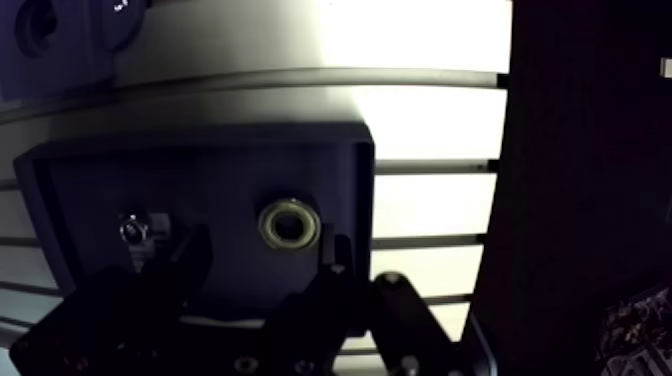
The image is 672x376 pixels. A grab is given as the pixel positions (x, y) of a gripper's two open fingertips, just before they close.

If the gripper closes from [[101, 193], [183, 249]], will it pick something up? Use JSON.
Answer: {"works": true}

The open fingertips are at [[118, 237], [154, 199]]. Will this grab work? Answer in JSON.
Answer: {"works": true}

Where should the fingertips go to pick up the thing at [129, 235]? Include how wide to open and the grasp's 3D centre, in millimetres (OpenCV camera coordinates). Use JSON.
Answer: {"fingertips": [[120, 241], [164, 207]], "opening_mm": 46, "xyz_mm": [-117, 16, 213]}

